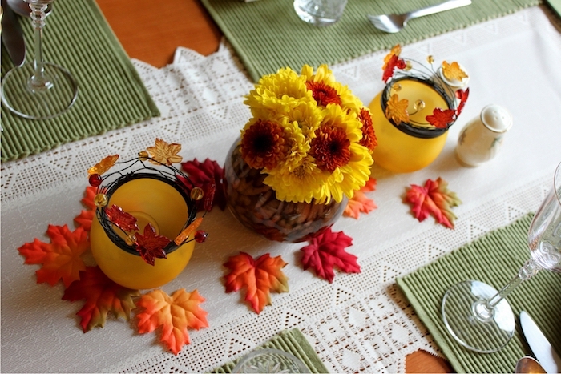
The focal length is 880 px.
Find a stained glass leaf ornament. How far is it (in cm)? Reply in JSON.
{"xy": [151, 245], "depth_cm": 77.9}
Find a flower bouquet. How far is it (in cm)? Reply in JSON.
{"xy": [298, 154], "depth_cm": 79.8}
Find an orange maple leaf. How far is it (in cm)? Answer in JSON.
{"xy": [99, 298], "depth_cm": 85.6}
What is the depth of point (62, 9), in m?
1.056
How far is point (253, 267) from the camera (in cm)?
90.9
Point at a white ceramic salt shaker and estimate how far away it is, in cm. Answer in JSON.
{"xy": [483, 135], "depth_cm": 100.2}
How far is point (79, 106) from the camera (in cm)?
98.4
